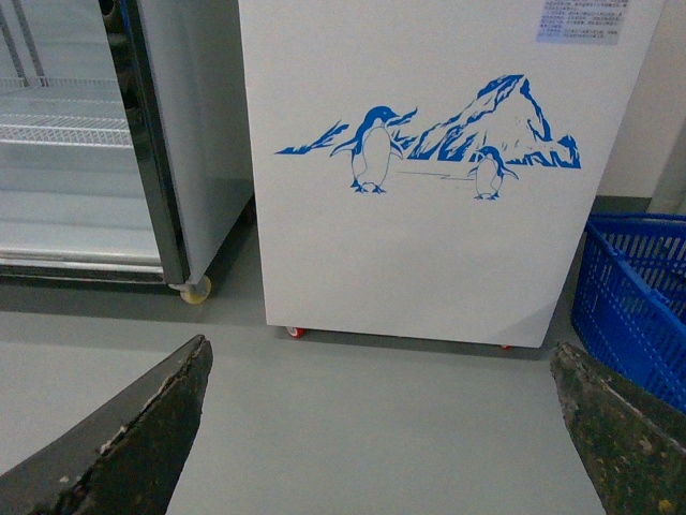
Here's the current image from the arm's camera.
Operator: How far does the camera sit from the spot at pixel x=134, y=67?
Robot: Close to 566 millimetres.
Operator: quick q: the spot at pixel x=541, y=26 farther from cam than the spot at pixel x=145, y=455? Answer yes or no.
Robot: Yes.
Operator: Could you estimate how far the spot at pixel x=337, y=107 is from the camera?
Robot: The depth is 564 millimetres.
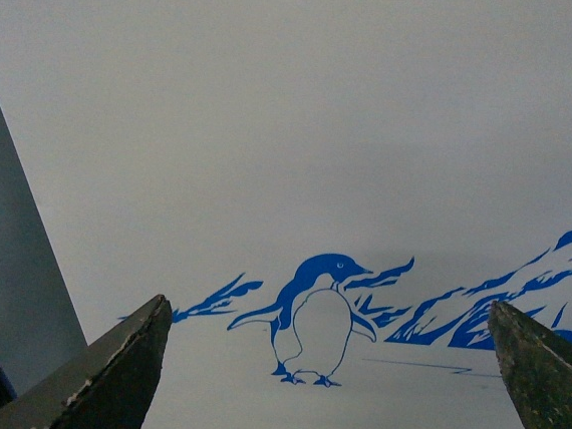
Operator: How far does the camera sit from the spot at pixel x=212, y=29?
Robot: Close to 196 millimetres.
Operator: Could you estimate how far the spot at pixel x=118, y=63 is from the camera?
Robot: The depth is 209 millimetres.
